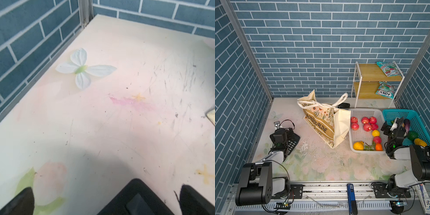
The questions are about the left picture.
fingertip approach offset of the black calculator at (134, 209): 1.8 cm
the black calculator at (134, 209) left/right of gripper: right
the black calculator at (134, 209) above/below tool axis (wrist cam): down 4.9 cm
